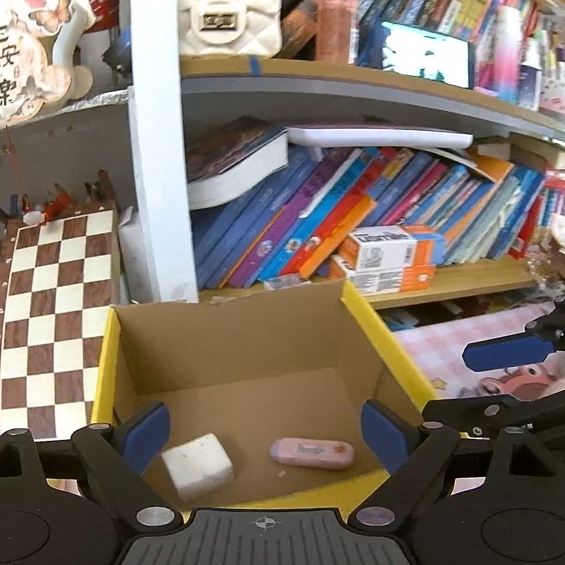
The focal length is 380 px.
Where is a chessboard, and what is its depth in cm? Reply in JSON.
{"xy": [55, 321], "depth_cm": 33.3}
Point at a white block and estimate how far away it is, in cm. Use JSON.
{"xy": [198, 464], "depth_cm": 29.7}
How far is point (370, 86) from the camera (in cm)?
42.5
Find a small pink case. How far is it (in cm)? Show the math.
Pixel: (311, 453)
Edge pixels: (269, 450), (354, 456)
Size in the image = √((354 - 269)² + (456 - 450)²) = 85 px
Actual size ≈ 7.7 cm
Depth = focal length · actual size / size in the image = 380 · 7.7 / 85 = 34.4 cm
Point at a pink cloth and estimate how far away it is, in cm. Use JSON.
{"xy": [437, 341], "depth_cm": 48.3}
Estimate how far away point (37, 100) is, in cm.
23.8
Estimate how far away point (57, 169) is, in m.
0.525
